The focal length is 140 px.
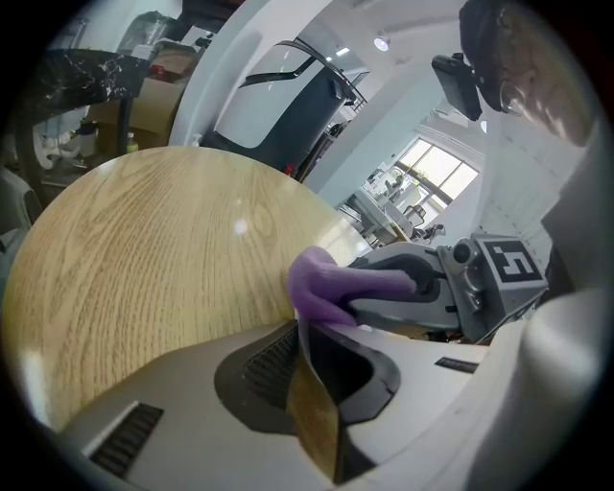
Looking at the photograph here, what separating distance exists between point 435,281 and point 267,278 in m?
0.15

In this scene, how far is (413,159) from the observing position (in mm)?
4857

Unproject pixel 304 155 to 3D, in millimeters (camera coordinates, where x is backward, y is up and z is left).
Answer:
(-1005, 683, 16)

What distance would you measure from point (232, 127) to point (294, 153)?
449 mm

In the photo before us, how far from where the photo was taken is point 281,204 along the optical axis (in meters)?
0.24

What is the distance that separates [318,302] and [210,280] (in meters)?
0.08

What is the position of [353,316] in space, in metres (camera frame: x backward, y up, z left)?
(-0.104, -0.056, -0.037)

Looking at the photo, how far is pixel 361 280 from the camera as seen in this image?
0.348 feet

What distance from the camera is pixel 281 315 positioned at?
10.7 cm

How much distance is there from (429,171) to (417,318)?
6.96 metres

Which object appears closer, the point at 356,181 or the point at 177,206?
the point at 177,206

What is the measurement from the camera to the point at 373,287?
0.10 metres

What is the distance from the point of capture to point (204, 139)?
2.508ft

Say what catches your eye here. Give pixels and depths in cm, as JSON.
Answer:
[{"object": "cloth", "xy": [321, 279], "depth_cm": 10.5}]

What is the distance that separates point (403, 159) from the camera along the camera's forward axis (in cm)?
522.2

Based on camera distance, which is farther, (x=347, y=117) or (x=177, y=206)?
(x=347, y=117)

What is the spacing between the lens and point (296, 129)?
0.81 m

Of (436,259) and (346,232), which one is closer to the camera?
(436,259)
